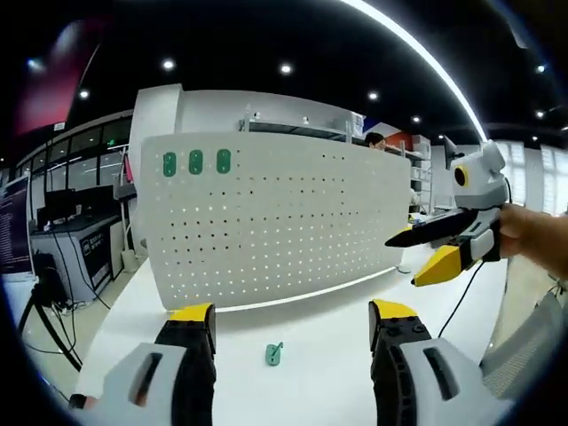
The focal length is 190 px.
What's the distance from my viewpoint to the surface at (300, 114)? No need to be exact. Write numbers in words.
Two hundred eighty-three centimetres.
what depth is the surface at (373, 86) at
No need to be exact. Write numbers in words.
Two hundred forty-four centimetres.
Does the gap between the lens and the surface at (447, 256) exceed 20 centimetres?
No.
